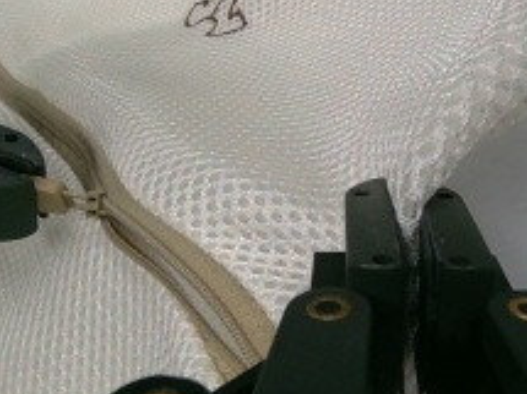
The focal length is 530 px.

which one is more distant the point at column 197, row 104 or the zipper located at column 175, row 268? the point at column 197, row 104
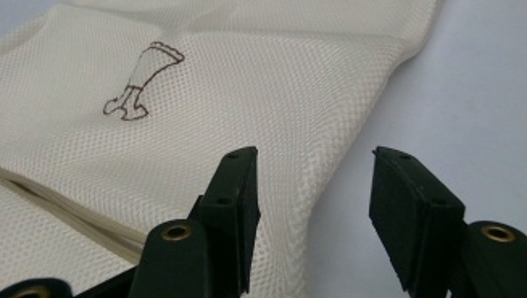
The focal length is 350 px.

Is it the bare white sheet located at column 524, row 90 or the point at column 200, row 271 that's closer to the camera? the point at column 200, row 271
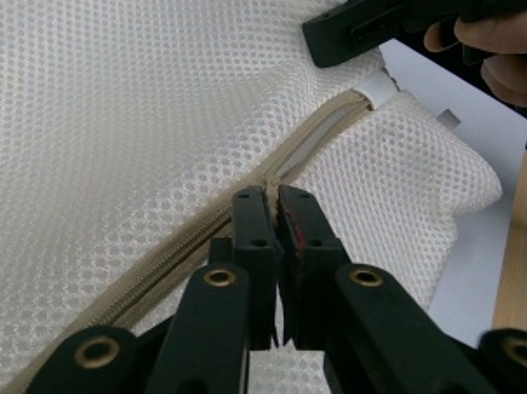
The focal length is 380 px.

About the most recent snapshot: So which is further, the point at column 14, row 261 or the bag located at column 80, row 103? the bag located at column 80, row 103
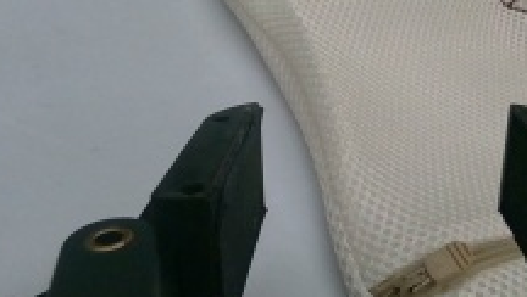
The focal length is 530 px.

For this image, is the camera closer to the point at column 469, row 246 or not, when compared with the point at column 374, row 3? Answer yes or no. yes
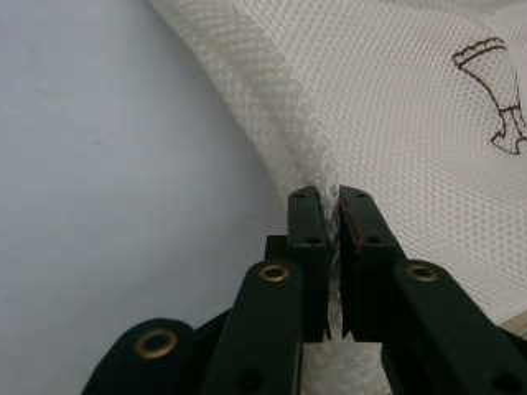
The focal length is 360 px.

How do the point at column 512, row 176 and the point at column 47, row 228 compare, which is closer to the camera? the point at column 47, row 228
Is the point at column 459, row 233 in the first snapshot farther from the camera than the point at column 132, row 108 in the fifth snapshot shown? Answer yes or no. no
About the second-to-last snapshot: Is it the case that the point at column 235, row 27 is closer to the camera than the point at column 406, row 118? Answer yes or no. no
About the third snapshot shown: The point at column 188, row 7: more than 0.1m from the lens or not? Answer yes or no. yes
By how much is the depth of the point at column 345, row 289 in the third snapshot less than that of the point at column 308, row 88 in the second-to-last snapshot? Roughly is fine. 0.16m
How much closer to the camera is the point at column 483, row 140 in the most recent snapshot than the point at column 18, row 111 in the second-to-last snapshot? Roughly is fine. 0.04m
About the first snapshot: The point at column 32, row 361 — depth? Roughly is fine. approximately 0.17m
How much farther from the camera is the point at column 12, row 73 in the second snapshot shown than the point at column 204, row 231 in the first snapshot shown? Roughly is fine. 0.19m
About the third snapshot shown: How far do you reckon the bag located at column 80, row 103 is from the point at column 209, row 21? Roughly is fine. approximately 0.08m
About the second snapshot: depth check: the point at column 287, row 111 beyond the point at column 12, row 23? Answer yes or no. no
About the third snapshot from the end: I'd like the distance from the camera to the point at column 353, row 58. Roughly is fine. approximately 0.20m
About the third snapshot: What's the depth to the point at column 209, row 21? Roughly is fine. approximately 0.20m
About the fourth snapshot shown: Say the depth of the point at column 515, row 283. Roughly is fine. approximately 0.18m
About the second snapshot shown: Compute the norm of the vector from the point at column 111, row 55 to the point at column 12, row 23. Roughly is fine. approximately 0.19m
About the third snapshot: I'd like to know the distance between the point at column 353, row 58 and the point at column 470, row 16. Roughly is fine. approximately 0.06m
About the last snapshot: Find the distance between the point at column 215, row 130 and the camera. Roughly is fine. approximately 0.16m
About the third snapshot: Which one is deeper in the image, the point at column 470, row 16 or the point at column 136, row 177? the point at column 470, row 16
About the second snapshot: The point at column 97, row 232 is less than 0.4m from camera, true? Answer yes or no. yes
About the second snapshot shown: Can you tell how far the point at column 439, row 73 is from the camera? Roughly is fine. approximately 0.25m
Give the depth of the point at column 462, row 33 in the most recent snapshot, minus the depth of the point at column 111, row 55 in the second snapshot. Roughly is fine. -0.11m
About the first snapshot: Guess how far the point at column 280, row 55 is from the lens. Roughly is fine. approximately 0.22m
